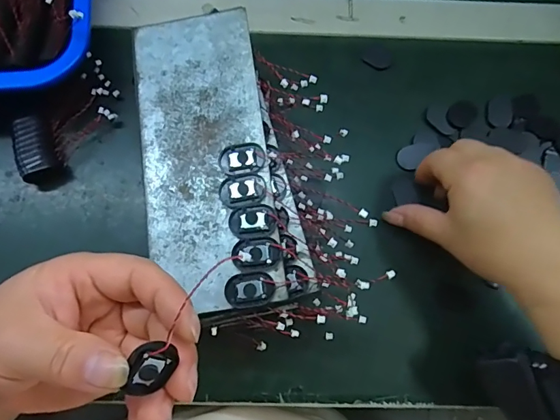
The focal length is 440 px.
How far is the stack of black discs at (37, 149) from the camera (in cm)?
33.8
